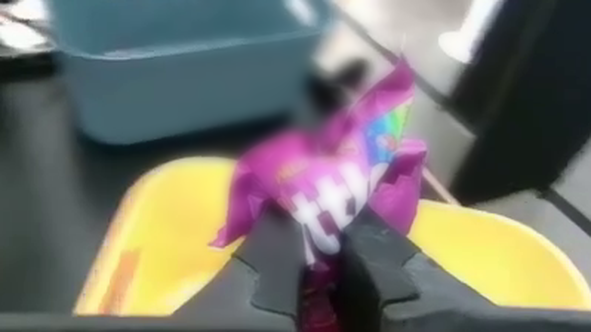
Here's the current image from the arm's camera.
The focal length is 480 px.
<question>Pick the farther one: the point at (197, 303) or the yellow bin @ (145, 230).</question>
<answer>The yellow bin @ (145, 230).</answer>
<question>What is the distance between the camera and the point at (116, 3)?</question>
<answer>516 mm.</answer>
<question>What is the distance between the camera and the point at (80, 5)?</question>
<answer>491 mm.</answer>
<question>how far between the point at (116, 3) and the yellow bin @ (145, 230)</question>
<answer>334 mm.</answer>
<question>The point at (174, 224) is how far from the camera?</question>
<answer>324 mm.</answer>
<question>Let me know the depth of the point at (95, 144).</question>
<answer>458 mm.</answer>
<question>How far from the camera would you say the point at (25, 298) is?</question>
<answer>341 mm.</answer>
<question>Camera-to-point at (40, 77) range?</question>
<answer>510 mm.</answer>
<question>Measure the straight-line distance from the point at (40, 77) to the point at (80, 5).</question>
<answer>94 mm.</answer>
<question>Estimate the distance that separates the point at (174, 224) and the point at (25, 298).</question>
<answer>129 mm.</answer>
